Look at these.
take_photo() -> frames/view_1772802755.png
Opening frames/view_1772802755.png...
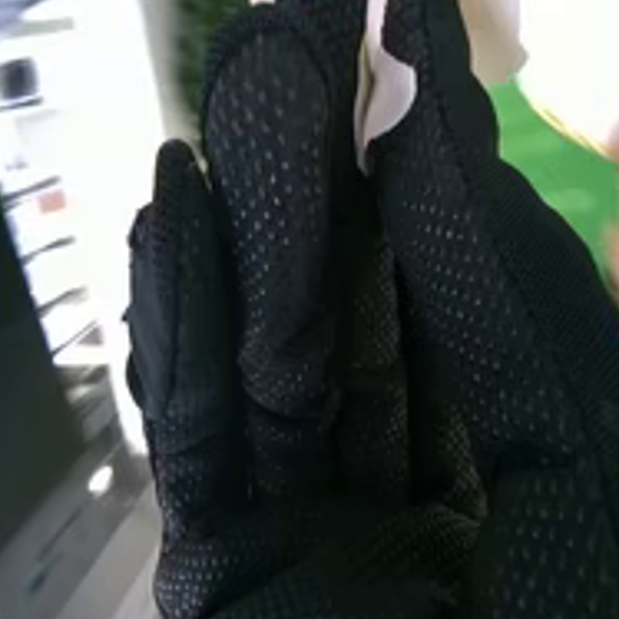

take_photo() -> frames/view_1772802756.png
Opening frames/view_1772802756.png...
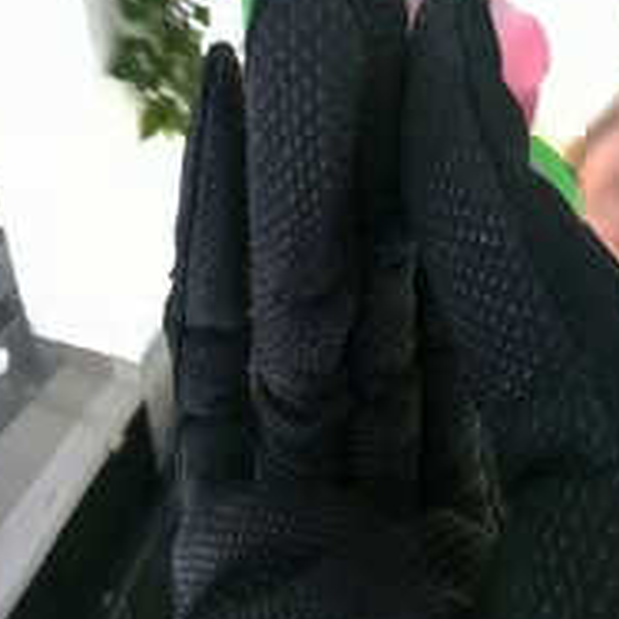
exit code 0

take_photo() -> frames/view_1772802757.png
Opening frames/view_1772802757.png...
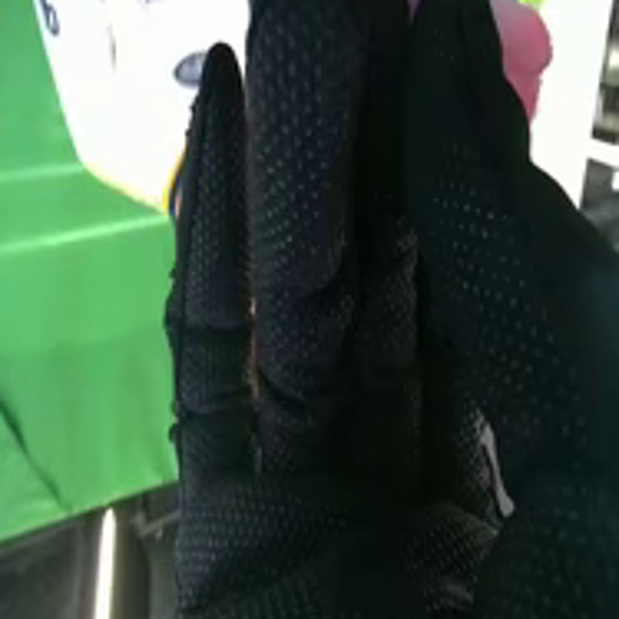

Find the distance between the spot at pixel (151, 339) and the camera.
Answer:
approx. 1.364 metres
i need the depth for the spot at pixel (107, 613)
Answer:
approx. 2.369 metres
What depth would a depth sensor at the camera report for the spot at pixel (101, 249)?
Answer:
approx. 1.213 metres
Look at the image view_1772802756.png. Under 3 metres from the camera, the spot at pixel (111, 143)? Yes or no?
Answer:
yes
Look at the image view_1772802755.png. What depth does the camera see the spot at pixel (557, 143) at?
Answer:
approx. 1.017 metres
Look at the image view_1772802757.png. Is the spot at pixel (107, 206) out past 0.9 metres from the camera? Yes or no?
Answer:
yes
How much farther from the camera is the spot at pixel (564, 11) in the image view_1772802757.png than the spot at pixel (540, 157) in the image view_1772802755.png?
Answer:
0.962 metres
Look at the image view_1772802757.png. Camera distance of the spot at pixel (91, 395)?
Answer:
approx. 1.331 metres
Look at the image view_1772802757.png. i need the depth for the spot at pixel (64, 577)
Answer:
approx. 2.409 metres
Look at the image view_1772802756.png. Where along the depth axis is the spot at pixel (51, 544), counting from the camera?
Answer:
approx. 2.435 metres
